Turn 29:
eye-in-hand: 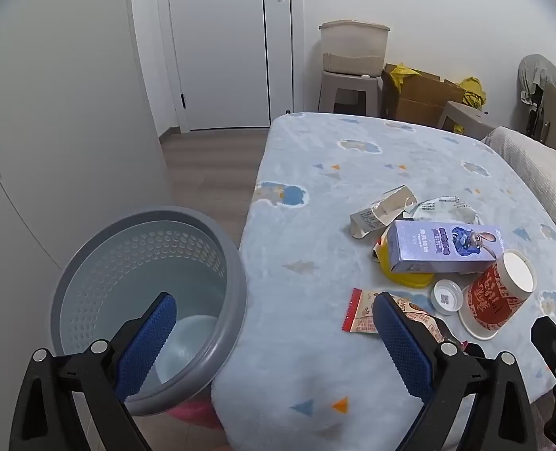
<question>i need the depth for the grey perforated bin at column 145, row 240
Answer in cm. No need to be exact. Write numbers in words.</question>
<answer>thirty-three centimetres</answer>
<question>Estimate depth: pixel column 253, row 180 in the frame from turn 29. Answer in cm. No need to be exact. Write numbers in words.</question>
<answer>one hundred eighteen centimetres</answer>
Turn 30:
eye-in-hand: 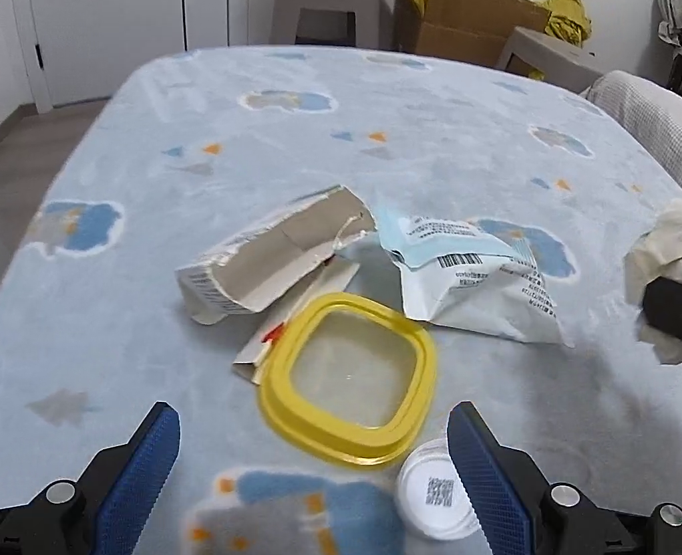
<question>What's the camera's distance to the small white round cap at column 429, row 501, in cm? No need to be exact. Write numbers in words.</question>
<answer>fourteen centimetres</answer>
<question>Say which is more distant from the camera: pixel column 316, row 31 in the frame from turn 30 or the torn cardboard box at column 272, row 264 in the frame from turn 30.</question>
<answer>pixel column 316, row 31 in the frame from turn 30</answer>
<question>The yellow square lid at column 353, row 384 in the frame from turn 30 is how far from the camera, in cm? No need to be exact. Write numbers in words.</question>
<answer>seventeen centimetres</answer>
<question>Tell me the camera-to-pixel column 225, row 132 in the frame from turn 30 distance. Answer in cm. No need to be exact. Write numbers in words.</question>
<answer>thirty-one centimetres</answer>
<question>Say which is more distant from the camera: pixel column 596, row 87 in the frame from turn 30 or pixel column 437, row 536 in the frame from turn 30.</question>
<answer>pixel column 596, row 87 in the frame from turn 30</answer>
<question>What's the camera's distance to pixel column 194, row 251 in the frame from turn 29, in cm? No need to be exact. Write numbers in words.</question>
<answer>thirty-three centimetres</answer>
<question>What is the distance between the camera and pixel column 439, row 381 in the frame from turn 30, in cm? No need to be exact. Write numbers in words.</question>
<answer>eighteen centimetres</answer>
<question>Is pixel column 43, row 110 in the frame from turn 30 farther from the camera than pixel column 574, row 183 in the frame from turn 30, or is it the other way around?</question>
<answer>pixel column 43, row 110 in the frame from turn 30</answer>
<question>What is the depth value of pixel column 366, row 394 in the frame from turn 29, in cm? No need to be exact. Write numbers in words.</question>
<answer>sixteen centimetres</answer>
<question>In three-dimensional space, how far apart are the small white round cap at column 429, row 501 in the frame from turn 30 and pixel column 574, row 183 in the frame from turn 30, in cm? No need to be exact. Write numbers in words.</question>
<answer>thirty-one centimetres</answer>
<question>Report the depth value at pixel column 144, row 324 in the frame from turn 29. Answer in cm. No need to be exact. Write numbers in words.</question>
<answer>eight centimetres</answer>
